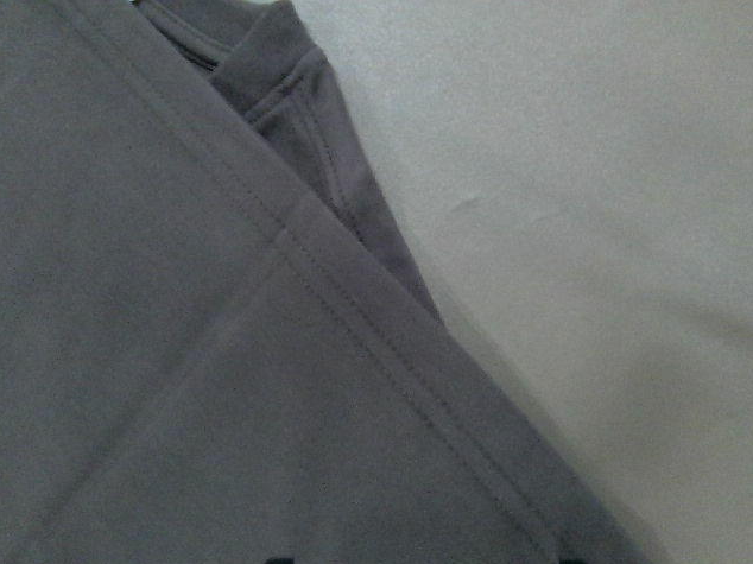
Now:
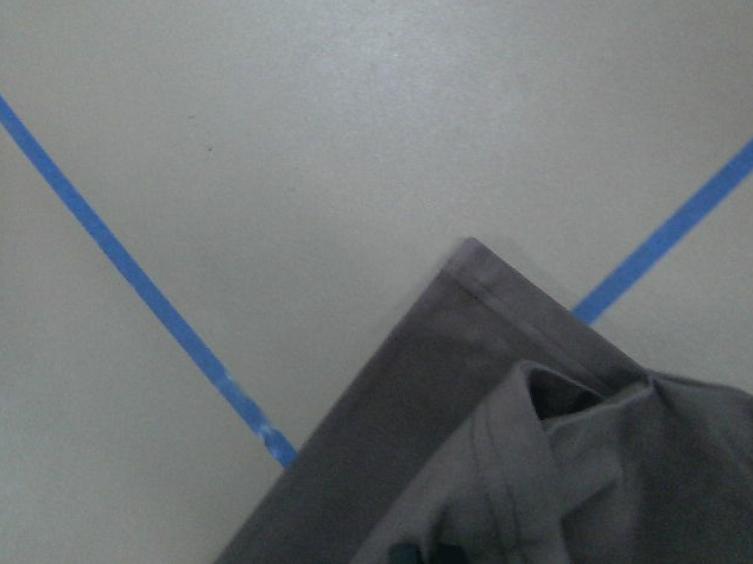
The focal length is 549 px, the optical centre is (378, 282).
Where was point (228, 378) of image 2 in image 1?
out of view
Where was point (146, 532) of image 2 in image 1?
out of view
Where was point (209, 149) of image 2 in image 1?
out of view
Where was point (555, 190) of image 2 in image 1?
out of view
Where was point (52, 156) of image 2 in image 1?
out of view
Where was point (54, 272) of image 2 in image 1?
out of view
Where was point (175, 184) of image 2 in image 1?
out of view
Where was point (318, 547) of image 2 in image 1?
out of view
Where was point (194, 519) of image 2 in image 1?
out of view
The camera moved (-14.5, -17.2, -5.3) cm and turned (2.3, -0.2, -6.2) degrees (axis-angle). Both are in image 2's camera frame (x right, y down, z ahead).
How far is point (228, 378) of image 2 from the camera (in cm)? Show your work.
Match in image 1: out of view, so can't triangulate
Depth ≈ 27.0 cm
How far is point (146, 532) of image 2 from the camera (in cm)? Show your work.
Match in image 1: out of view, so can't triangulate
Depth ≈ 27.0 cm
